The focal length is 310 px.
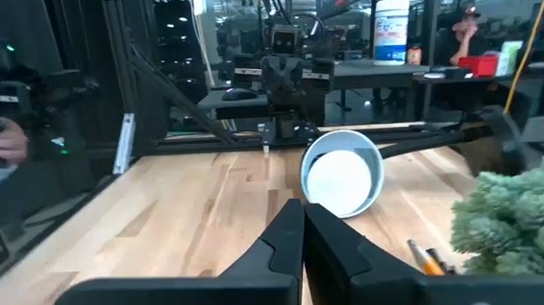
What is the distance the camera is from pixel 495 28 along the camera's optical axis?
2973mm

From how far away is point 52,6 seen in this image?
91.11 inches

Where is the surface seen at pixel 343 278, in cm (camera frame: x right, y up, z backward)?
(1.4, -2.5, -6.1)

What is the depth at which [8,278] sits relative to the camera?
0.368m

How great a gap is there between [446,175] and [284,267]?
596mm

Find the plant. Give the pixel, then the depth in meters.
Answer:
(520, 214), 0.226 meters

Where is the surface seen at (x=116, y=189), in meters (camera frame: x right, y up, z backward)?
(-0.297, -0.071, -0.597)

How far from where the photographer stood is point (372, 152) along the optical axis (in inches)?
17.76

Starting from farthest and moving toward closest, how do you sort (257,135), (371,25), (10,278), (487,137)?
(371,25) > (257,135) > (487,137) > (10,278)

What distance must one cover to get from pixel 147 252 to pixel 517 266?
1.262ft

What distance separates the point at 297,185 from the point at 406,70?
27.80 inches

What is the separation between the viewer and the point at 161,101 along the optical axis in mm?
810

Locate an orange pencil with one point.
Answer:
(427, 259)

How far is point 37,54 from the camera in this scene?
222.3 centimetres

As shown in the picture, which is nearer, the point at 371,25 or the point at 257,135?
the point at 257,135

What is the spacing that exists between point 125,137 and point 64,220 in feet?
0.882

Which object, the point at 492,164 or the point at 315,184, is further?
the point at 492,164

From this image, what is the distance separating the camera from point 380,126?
83.6 centimetres

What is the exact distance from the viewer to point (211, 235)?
430 mm
